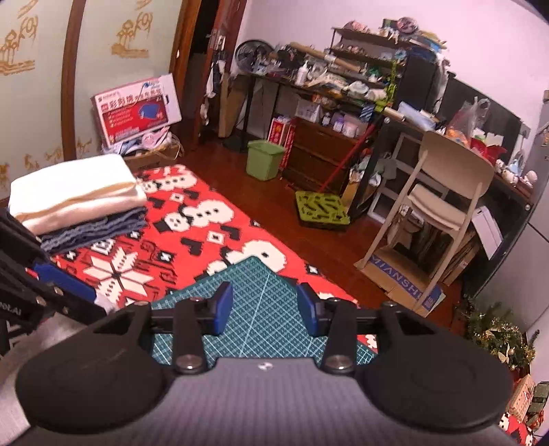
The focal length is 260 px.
real distance the grey garment near (x=84, y=234) to the green bin near (x=266, y=155) (mm): 1475
farthest of the green bin and the grey garment near (x=84, y=234): green bin
estimated width of the green bin (mm): 228
